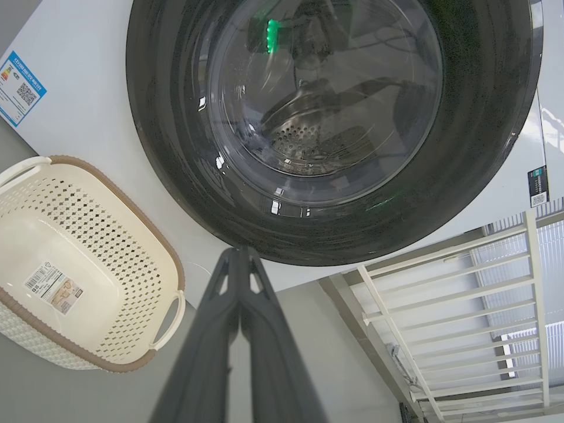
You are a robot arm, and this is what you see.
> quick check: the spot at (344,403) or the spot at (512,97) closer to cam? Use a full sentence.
Between the spot at (344,403) and the spot at (512,97), the one more in the foreground is the spot at (512,97).
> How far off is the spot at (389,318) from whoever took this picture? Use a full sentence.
The spot at (389,318) has a depth from the camera of 170.7 cm.
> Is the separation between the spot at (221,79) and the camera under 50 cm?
Yes.
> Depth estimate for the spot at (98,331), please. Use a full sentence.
Relative to the camera, the spot at (98,331) sits at a depth of 41.6 cm.
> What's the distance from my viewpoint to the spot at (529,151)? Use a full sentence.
Relative to the camera, the spot at (529,151) sits at a depth of 37.3 cm.
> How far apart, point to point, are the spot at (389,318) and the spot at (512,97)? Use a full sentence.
A straight line from the spot at (389,318) to the spot at (512,97) would be 162.0 cm long.
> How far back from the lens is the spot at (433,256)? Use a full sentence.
From the viewpoint of this photo, the spot at (433,256) is 147.3 cm away.
